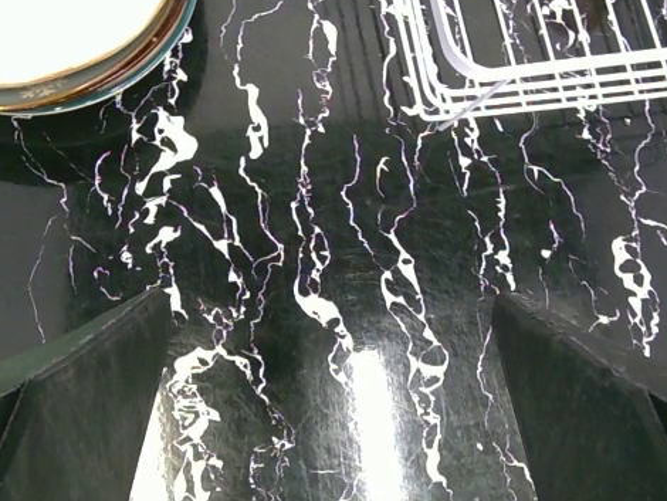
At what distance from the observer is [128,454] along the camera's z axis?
0.396ft

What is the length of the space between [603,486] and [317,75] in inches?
12.88

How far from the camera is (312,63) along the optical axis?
37.4 centimetres

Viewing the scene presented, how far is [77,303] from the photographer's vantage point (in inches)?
12.67

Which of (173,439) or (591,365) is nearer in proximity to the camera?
(591,365)

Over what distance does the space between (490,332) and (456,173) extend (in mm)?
107

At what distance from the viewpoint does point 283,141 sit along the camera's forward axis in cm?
35.9

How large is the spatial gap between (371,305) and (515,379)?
21.2 centimetres

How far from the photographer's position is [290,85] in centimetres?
36.8

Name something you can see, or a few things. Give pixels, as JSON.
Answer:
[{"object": "rack", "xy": [568, 75]}]

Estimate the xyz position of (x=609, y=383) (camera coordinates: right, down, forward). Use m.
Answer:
(0.044, 0.021, 0.088)

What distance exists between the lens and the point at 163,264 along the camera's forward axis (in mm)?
333

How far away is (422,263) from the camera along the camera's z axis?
0.356 metres

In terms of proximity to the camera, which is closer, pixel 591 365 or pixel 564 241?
pixel 591 365

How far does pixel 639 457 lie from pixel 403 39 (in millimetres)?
356

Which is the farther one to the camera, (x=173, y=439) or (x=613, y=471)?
(x=173, y=439)

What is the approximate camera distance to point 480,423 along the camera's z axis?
34.0 centimetres

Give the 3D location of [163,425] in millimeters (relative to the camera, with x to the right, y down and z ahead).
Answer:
(-96, 98, 315)
